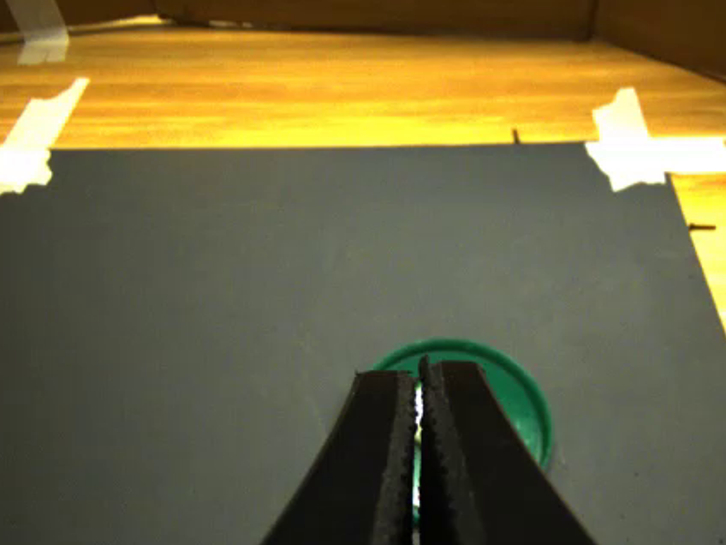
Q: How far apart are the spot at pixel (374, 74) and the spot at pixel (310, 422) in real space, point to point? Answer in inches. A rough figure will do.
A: 8in
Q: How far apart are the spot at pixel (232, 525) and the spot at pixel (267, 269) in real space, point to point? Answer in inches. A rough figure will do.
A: 4in
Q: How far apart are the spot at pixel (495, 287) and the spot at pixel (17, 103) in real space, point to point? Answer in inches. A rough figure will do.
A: 10in
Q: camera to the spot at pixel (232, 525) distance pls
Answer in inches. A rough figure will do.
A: 13in
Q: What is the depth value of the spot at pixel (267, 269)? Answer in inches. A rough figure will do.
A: 16in
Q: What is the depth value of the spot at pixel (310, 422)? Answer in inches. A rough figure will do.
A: 14in
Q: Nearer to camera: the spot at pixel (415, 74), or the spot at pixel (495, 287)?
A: the spot at pixel (495, 287)
